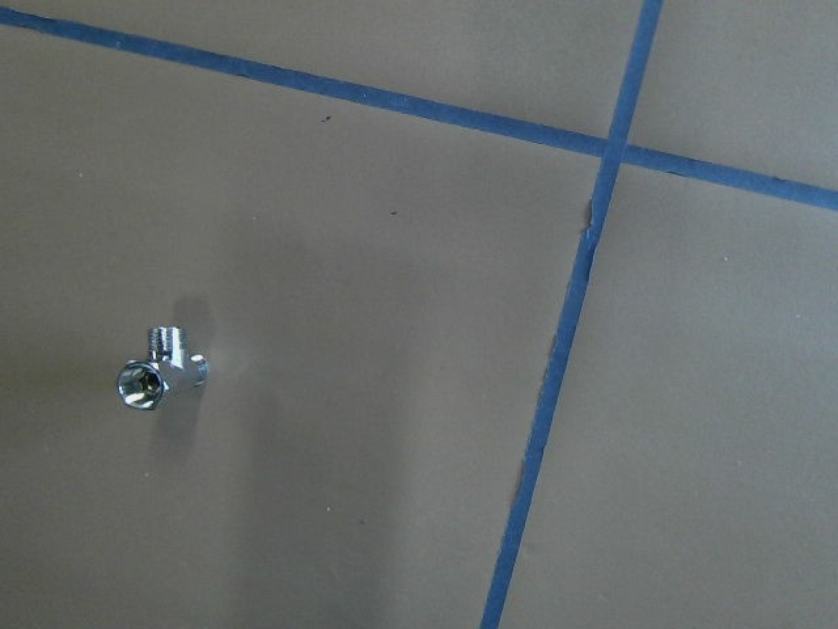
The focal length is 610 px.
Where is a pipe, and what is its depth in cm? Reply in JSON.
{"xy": [170, 372], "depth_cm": 30.9}
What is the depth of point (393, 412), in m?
0.347
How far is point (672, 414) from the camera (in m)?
0.337
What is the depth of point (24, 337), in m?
0.361
